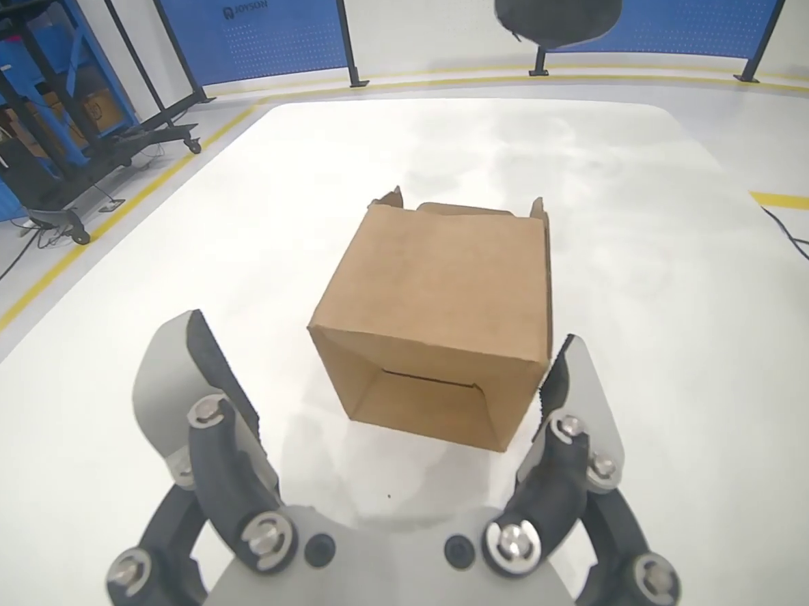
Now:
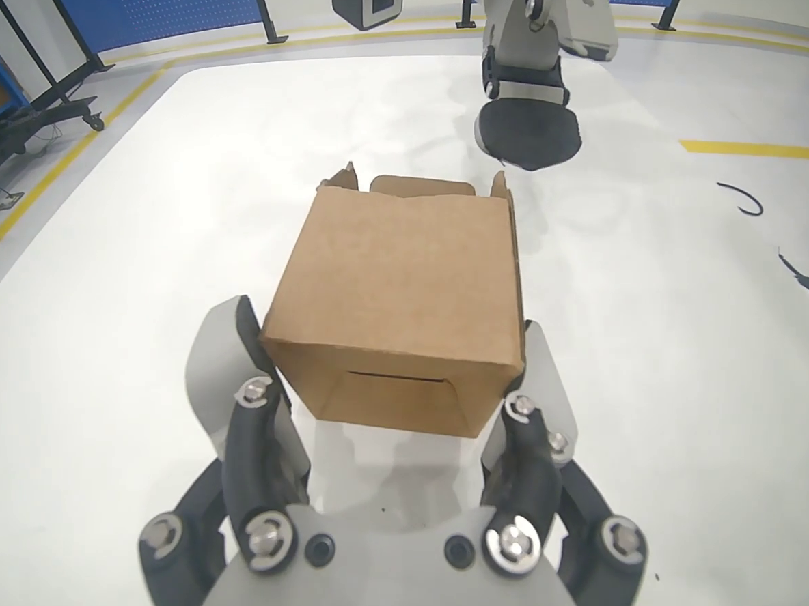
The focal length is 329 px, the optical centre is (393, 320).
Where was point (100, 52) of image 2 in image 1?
[205, 85]
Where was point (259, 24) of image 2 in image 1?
[345, 69]
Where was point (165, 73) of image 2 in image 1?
[258, 108]
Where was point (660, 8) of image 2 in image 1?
[743, 60]
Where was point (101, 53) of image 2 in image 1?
[205, 87]
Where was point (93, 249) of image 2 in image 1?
[181, 249]
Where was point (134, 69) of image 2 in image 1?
[233, 103]
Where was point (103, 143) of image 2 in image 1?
[197, 164]
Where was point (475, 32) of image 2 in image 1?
[548, 80]
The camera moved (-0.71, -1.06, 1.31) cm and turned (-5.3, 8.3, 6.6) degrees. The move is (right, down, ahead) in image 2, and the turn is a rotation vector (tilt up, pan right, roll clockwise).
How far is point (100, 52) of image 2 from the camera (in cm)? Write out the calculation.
Match in image 1: (205, 85)
Lens distortion: too large to triangulate
Depth by eye ≈ 238.1 cm
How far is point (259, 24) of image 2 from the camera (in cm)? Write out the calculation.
Match in image 1: (345, 69)
Lens distortion: too large to triangulate
Depth by eye ≈ 231.5 cm
